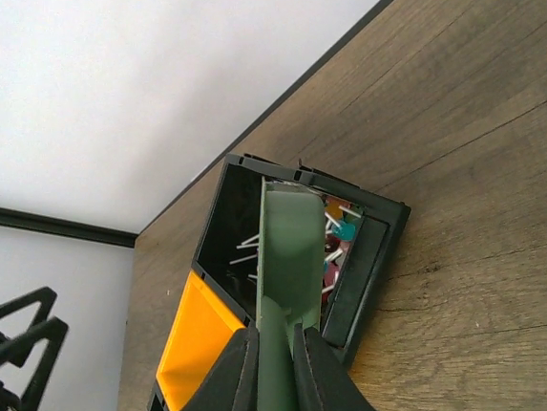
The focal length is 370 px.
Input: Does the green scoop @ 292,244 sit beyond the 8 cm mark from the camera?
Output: Yep
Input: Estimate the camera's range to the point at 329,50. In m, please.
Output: Its depth is about 0.432 m.
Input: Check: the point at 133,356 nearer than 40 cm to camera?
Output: Nope
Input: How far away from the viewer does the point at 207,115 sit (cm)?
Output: Its depth is about 52.0 cm.
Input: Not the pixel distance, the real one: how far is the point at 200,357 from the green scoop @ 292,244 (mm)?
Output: Around 295 mm, point to point.
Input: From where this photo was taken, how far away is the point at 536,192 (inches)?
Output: Looks like 8.2 in.
